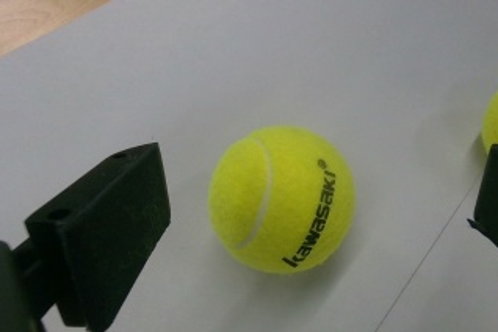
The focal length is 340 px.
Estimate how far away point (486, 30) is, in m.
0.276
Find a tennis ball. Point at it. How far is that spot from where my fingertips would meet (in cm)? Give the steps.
Where the fingertips would meet: pixel (315, 173), depth ≈ 10.8 cm
Tennis ball: pixel (281, 190), depth ≈ 12.7 cm
Forward = object depth - fingertip depth = 12.7 - 10.8 = 1.9 cm
Right of the fingertips ≈ -1.2 cm
Down from the fingertips ≈ 0.5 cm
Total distance = √(forward² + right² + down²) = √(1.9² + (-1.2)² + 0.5²) = 2.3 cm
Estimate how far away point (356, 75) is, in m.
0.243
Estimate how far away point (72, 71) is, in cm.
23.0
